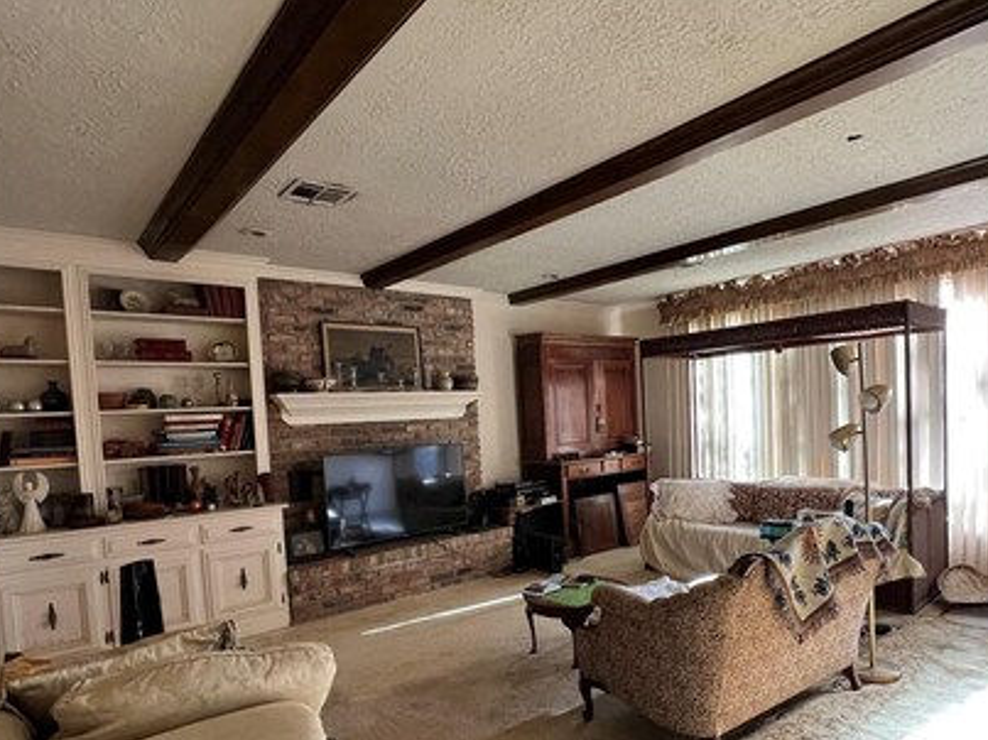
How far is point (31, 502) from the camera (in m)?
3.61
